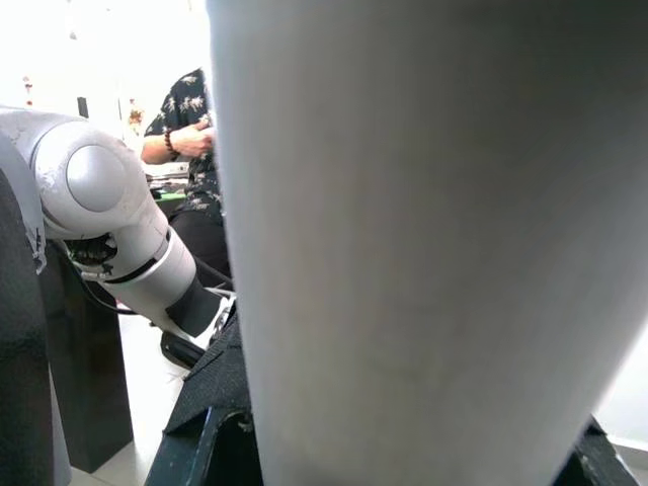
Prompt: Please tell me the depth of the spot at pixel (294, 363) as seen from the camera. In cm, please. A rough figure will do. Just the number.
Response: 6

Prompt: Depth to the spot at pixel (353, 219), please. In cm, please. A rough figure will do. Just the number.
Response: 5

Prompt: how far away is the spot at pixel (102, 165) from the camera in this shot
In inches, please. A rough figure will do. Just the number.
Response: 10

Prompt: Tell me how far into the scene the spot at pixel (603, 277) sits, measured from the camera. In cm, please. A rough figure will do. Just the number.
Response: 5

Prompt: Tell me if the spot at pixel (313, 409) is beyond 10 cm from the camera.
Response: No.

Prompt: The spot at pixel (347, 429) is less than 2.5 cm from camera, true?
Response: No.

